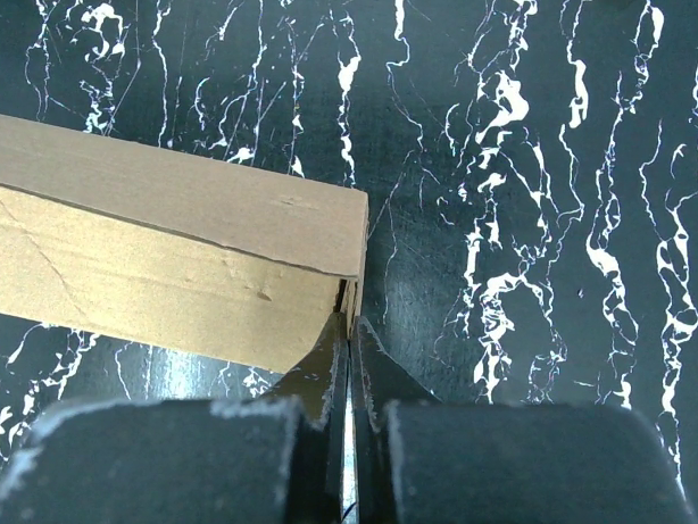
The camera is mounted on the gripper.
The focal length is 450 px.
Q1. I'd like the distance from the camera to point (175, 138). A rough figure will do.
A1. Around 34 cm

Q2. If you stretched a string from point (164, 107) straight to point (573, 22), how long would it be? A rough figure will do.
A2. Around 32 cm

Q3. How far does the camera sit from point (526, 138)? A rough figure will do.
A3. Around 34 cm

